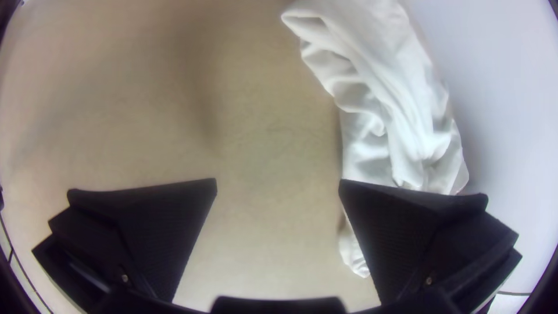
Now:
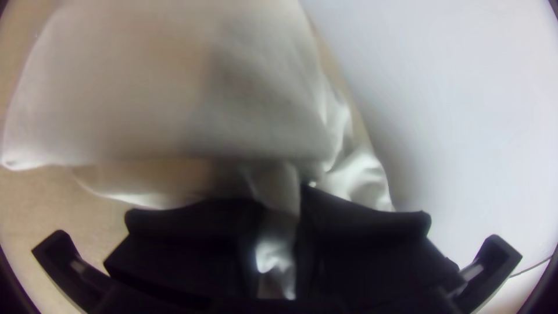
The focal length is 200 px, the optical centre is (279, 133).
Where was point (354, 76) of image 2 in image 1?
[446, 73]
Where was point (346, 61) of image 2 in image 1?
[441, 61]
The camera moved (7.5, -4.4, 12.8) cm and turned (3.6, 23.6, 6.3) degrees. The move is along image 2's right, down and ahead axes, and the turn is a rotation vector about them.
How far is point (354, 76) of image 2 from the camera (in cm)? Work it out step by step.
In image 1: (446, 73)
Lens distortion: too large to triangulate
Depth ≈ 36.0 cm
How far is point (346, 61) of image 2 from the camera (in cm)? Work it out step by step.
In image 1: (441, 61)
Lens distortion: too large to triangulate
Depth ≈ 35.6 cm
